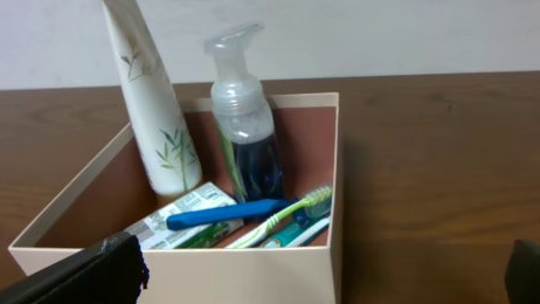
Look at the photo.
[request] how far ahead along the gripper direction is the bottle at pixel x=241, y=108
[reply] Around 20.0cm
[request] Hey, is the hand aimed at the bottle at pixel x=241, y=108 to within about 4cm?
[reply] No
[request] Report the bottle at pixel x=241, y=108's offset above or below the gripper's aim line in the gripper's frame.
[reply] 3.5cm down
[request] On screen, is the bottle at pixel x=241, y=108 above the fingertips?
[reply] Yes
